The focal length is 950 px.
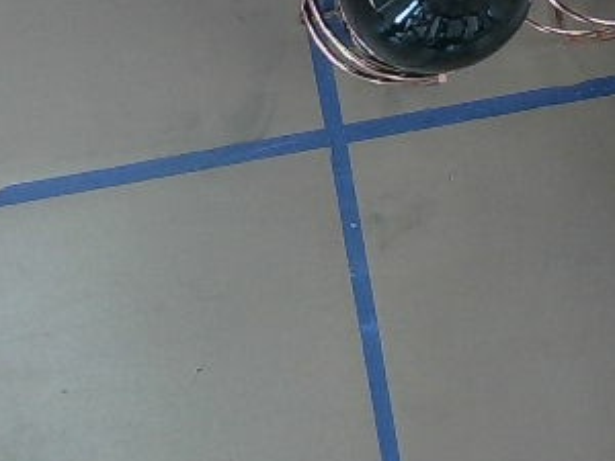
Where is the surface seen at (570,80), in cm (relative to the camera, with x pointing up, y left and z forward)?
(7.8, -13.8, 49.1)

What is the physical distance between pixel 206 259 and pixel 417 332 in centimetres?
11.9

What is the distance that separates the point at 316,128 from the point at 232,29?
6.6cm

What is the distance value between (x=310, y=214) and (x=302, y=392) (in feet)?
0.316

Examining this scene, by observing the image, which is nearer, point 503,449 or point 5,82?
point 5,82

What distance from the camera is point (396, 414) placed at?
1.686 ft

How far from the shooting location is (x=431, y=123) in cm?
49.2

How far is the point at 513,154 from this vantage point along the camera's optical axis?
19.50 inches

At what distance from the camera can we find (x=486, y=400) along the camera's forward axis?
1.686 ft

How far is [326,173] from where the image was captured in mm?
495

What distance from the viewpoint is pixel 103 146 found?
0.491 meters

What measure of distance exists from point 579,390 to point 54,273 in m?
0.287

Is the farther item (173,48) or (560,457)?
(560,457)

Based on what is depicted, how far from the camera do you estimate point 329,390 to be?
0.511 metres

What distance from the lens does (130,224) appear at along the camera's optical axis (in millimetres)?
497

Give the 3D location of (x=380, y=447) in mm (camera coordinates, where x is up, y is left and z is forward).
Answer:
(-117, -39, 516)

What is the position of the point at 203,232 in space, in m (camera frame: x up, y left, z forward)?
(-0.001, 0.054, 0.498)

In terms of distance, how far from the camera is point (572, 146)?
1.625ft

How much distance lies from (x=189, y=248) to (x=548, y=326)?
0.196 m

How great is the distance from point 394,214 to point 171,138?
123 millimetres

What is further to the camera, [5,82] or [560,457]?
[560,457]
